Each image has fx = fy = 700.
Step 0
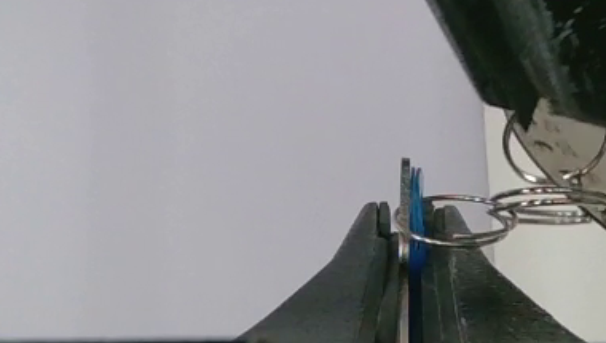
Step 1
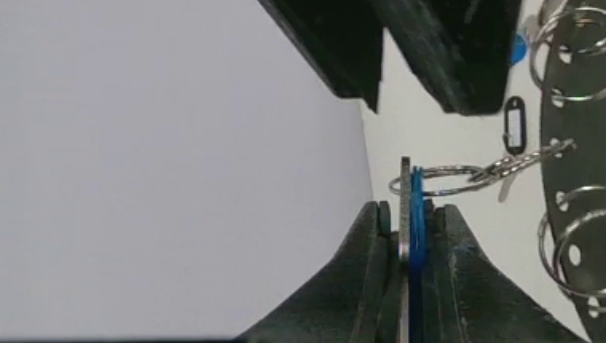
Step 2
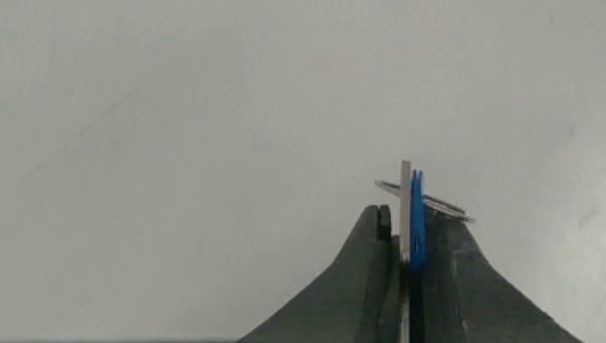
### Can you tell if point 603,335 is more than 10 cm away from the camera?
yes

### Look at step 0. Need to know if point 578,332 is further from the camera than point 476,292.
yes

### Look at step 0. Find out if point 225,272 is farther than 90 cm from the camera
no

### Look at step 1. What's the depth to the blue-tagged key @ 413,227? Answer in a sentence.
The camera is 11.9 cm from the blue-tagged key @ 413,227.

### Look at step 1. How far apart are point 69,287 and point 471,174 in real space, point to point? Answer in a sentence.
It comes to 36.0 cm.

